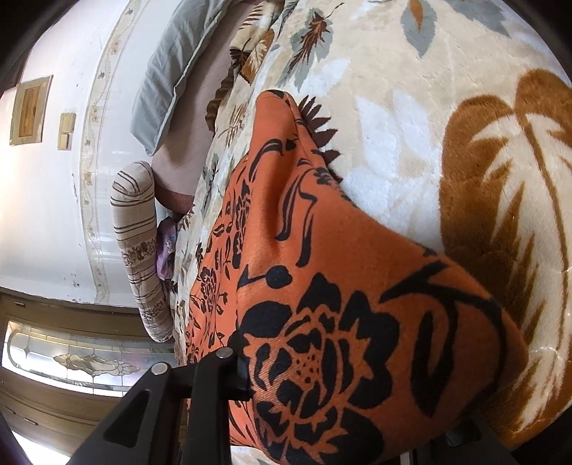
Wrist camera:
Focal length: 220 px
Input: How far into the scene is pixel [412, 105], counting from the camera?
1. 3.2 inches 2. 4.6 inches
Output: 1.
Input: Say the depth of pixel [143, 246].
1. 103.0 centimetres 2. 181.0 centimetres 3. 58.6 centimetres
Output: 3.
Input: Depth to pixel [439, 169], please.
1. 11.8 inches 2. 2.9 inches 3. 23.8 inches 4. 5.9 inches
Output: 2.
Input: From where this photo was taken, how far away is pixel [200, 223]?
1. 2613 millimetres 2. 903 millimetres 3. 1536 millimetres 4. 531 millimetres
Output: 4.
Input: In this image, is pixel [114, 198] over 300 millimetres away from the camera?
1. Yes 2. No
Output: 1.
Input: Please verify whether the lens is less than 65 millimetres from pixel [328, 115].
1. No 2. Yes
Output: 1.
